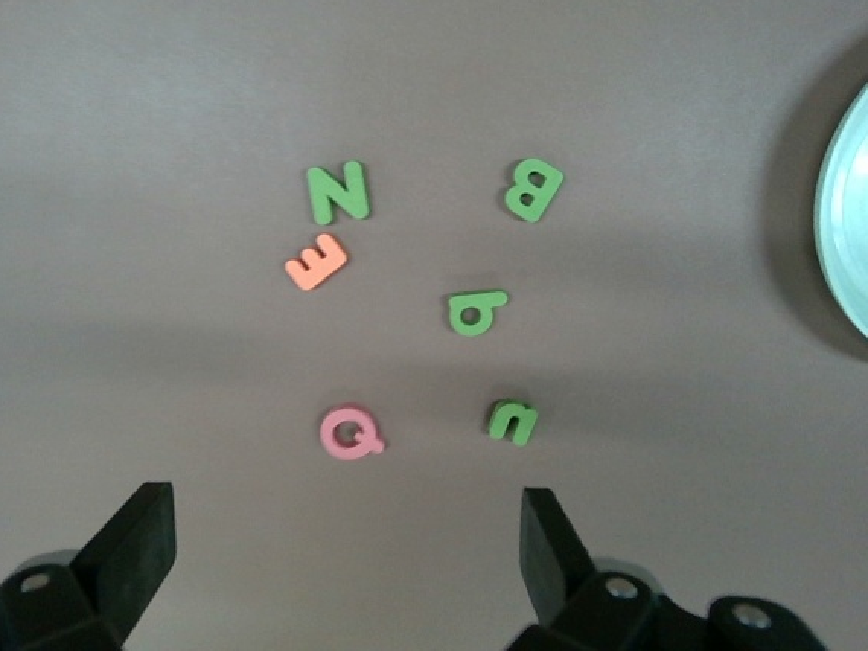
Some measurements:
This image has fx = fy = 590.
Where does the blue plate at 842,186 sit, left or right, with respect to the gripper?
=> right
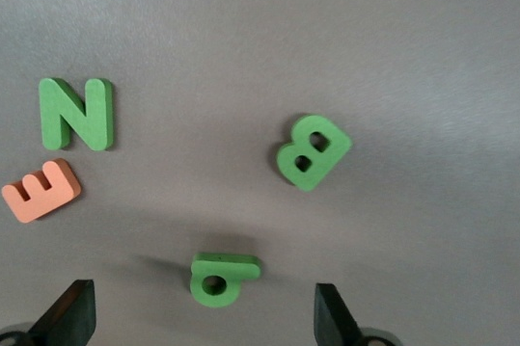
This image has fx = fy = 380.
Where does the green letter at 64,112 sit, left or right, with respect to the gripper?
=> left
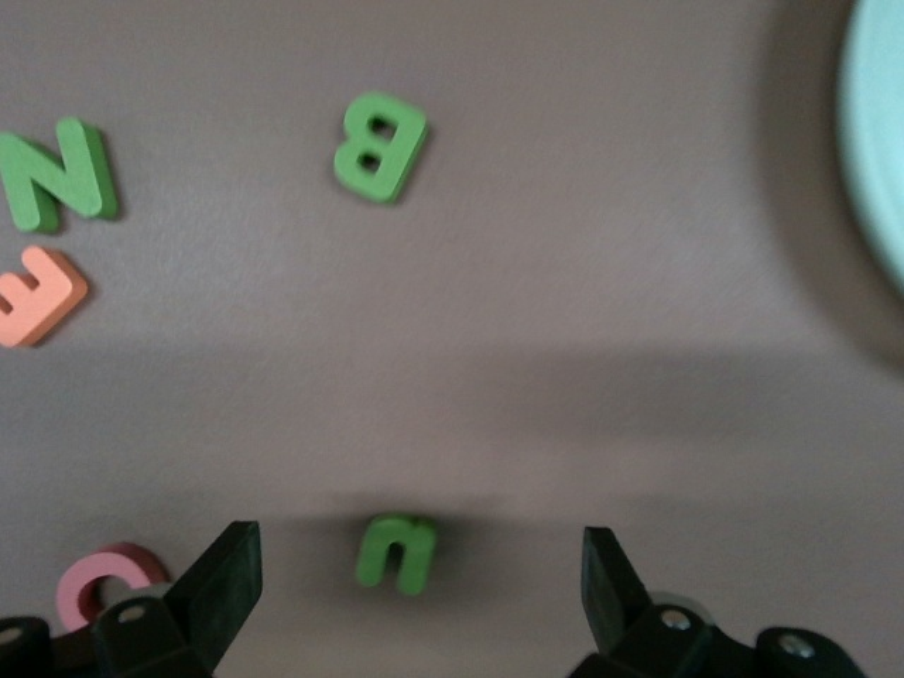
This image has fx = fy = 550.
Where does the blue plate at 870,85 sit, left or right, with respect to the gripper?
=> right
